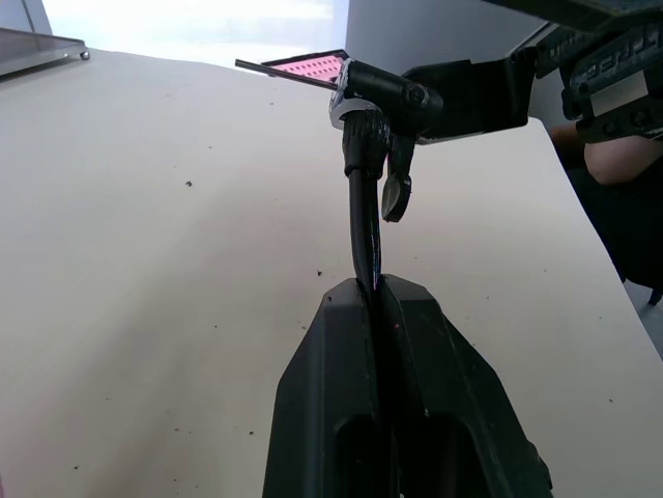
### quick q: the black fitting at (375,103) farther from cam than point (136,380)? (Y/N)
N

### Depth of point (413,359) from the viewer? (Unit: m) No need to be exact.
Somewhere near 0.06 m.

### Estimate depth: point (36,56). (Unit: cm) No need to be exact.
Depth: 46 cm.

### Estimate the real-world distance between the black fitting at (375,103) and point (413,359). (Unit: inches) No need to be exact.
They're about 3 in apart.

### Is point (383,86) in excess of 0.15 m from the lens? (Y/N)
N

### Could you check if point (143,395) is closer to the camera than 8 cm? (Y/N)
N

